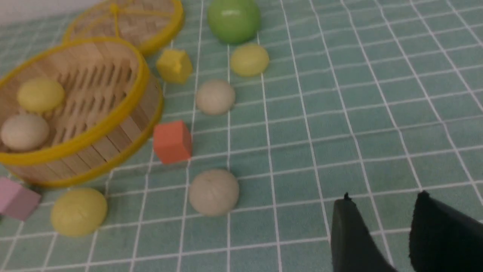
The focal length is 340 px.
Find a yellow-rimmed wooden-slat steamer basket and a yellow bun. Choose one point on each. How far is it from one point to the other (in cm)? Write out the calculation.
Yellow-rimmed wooden-slat steamer basket: at (103, 121), depth: about 37.6 cm
Yellow bun: at (79, 210), depth: about 34.4 cm
Difference in the image plane: about 9.1 cm
Depth difference = 37.6 - 34.4 = 3.2 cm
Total distance = sqrt(difference in the image plane^2 + depth difference^2) = sqrt(9.1^2 + 3.2^2) = 9.6 cm
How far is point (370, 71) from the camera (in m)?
0.440
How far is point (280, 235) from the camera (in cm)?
32.5
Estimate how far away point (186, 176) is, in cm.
38.8
